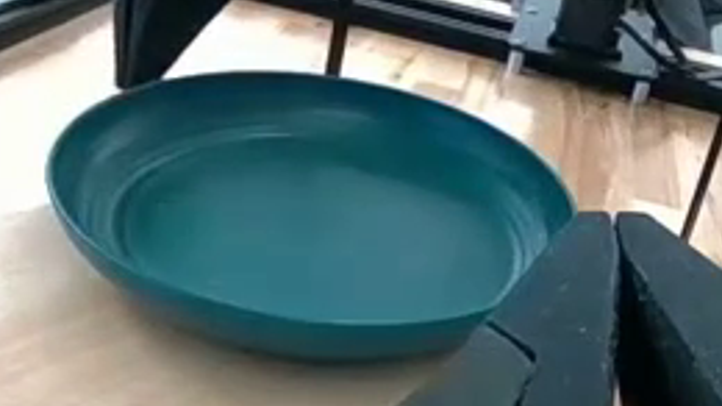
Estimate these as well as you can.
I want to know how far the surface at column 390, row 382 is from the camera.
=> Its depth is about 36.6 cm.
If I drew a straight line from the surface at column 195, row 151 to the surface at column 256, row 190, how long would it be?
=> They're about 3.6 cm apart.
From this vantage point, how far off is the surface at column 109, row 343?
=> Looks like 37.9 cm.
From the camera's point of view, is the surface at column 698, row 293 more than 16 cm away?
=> no
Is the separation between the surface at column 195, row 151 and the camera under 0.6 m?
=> yes
